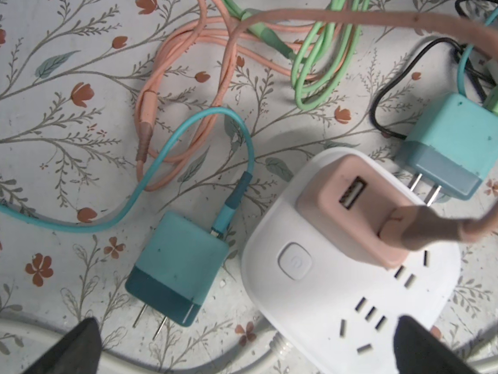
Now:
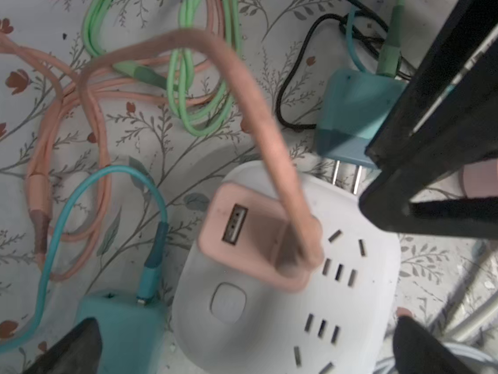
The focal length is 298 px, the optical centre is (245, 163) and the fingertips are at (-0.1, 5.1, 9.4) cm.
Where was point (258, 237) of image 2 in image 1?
[369, 211]
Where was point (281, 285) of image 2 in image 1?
[379, 257]
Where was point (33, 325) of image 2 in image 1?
[111, 220]
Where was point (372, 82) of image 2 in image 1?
[481, 116]
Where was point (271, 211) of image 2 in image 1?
[387, 193]
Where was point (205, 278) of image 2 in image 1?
[282, 232]
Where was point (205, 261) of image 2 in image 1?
[291, 217]
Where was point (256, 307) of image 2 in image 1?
[319, 274]
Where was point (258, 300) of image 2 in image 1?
[322, 268]
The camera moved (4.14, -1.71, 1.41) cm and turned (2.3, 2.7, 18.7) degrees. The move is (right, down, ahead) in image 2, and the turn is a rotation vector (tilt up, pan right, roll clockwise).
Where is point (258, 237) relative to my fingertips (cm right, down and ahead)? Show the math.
Same point in image 1: (369, 211)
Lens distortion: small
With the camera's turn undone = (369, 211) rotated by (-2.3, -2.7, -18.7) degrees = (364, 183)
Parallax in x = 364 - 258 = 106 px
Pixels from centre = 364 - 245 = 119 px
Depth = (focal length · move right - pixels from centre · move ahead) / parallax = (298 · 4.14 - 119 · 1.41) / 106 = (1233.72 - 167.79) / 106 = 1065.93 / 106 = 10.1 cm
Right of the camera ≈ 0.4 cm
Down from the camera ≈ 2.3 cm
From the fingertips = (right, down, depth) - fingertips = (0.4, 2.3, 10.1) - (-0.1, 5.1, 9.4) = (0.5, -2.8, 0.7) cm
Between the fingers? no
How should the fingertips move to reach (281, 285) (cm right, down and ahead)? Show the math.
Same point in image 1: (379, 257)
Lens distortion: small
With the camera's turn undone = (379, 257) rotated by (-2.3, -2.7, -18.7) degrees = (388, 222)
Parallax in x = 388 - 281 = 107 px
Pixels from centre = 388 - 245 = 143 px
Depth = (focal length · move right - pixels from centre · move ahead) / parallax = (298 · 4.14 - 143 · 1.41) / 107 = (1233.72 - 201.63) / 107 = 1032.09 / 107 = 9.6 cm
Right of the camera ≈ 1.2 cm
Down from the camera ≈ 3.7 cm
From the fingertips = (right, down, depth) - fingertips = (1.2, 3.7, 9.6) - (-0.1, 5.1, 9.4) = (1.3, -1.4, 0.2) cm
Between the fingers? maybe
